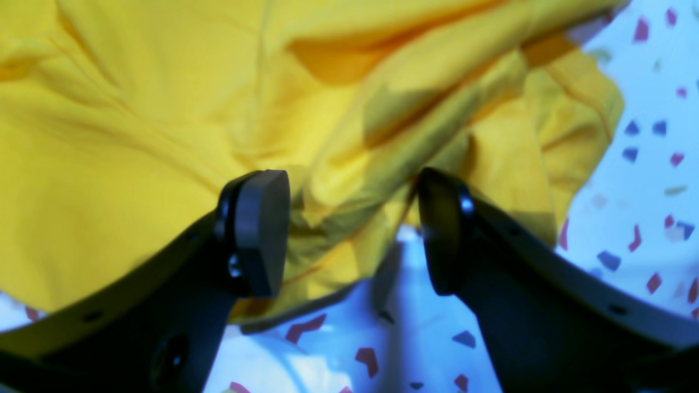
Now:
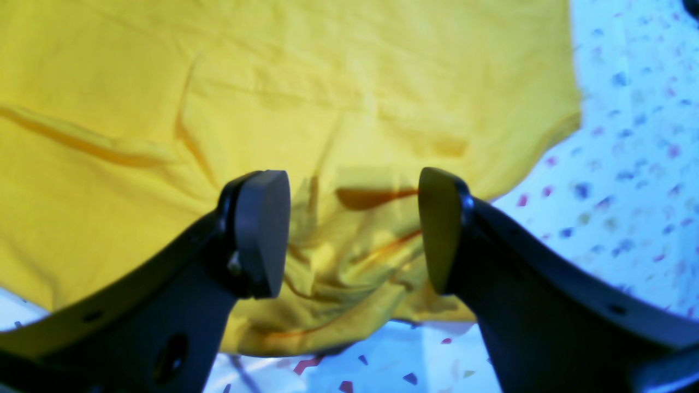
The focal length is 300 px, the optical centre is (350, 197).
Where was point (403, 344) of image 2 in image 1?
hidden
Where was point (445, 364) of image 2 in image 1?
hidden
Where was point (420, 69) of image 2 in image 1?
out of view
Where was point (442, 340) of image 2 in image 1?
hidden
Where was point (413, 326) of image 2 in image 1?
hidden
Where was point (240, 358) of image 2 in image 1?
hidden
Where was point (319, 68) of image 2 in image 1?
out of view
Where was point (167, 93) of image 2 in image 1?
out of view
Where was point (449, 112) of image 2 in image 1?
out of view
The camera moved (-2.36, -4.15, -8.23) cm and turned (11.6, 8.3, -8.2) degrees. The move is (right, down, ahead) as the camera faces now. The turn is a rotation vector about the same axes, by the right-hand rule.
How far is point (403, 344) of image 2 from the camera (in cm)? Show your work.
Match in image 1: hidden, so can't triangulate
Depth ≈ 20.5 cm
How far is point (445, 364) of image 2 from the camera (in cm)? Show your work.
Match in image 1: hidden, so can't triangulate
Depth ≈ 20.9 cm
